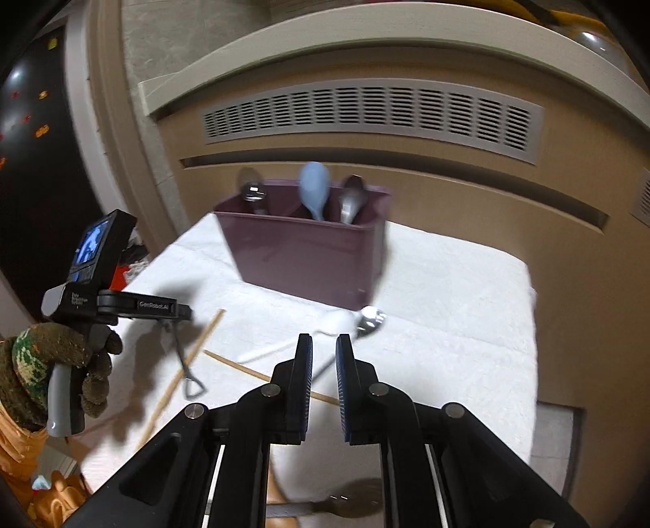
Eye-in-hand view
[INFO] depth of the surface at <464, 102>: 21.0 cm
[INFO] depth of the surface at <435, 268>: 29.7 cm
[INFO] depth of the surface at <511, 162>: 22.5 cm
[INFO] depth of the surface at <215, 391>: 20.8 cm
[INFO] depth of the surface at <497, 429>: 14.6 cm
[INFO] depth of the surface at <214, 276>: 33.5 cm
